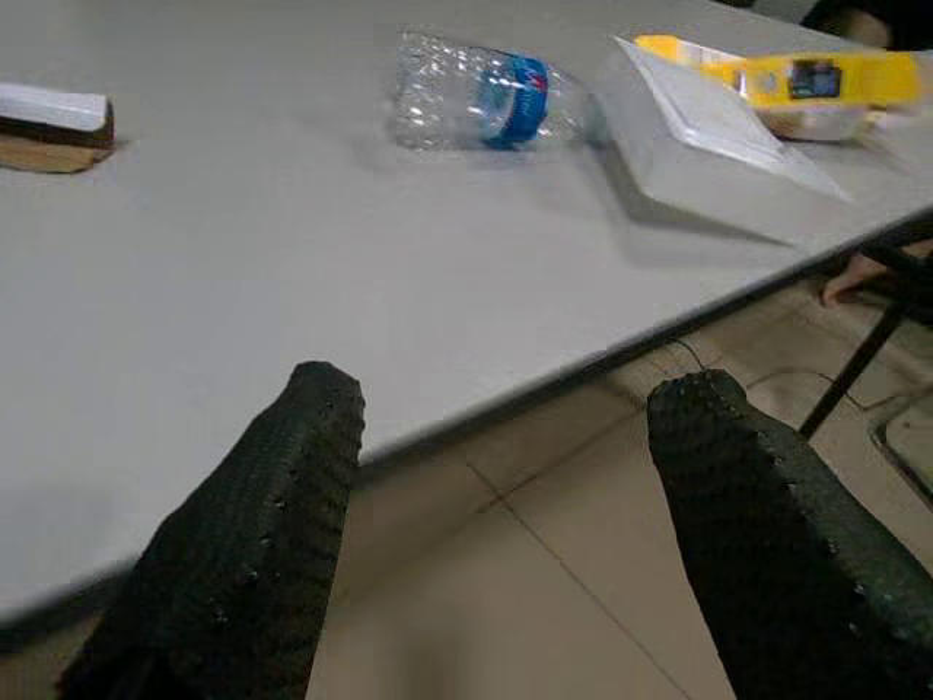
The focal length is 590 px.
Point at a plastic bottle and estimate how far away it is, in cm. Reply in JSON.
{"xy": [461, 95], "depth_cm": 33.1}
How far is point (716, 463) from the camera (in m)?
0.083
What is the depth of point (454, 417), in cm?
18.8
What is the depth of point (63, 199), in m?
0.251
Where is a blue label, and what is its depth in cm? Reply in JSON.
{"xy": [529, 73], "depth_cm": 33.8}
